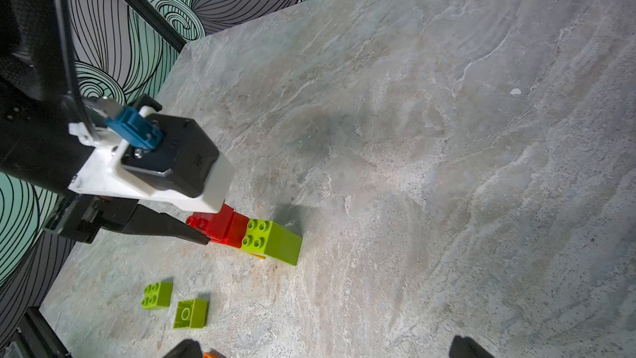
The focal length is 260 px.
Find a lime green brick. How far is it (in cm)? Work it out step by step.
Location: (192, 308)
Endpoints: (175, 314), (206, 313)
Apparent size = sqrt((206 - 175)**2 + (314 - 313)**2) = 31 px
Physical size ~ 4.0 cm
Depth = focal length * physical size / apparent size = 260 * 4.0 / 31 = 33.5 cm
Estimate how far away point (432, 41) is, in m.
0.308
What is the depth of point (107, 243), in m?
0.506
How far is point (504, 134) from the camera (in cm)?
23.5
